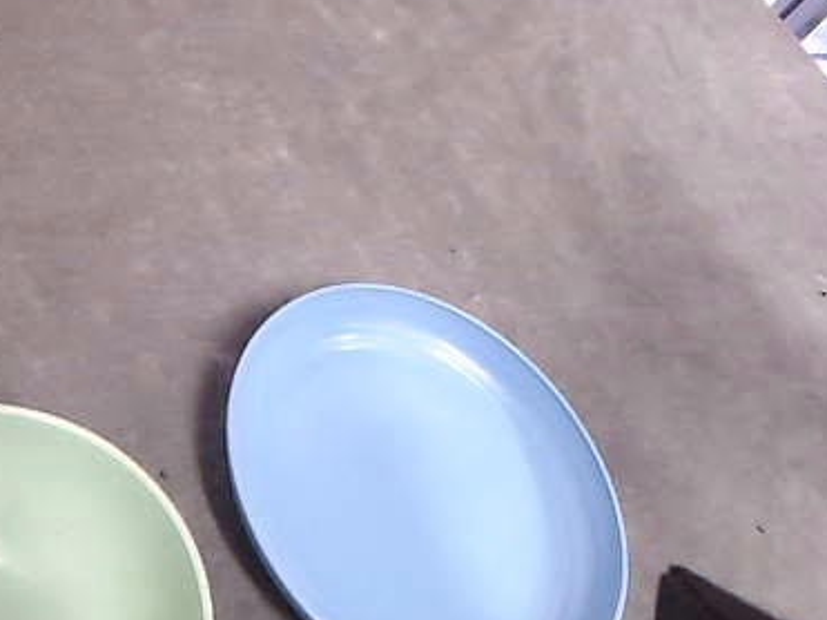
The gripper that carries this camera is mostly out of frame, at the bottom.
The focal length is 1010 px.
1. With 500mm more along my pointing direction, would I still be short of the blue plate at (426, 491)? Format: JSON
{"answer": false}
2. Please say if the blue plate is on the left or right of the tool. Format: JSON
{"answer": "right"}
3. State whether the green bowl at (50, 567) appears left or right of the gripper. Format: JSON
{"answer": "left"}
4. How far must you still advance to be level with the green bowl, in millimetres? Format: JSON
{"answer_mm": 207}
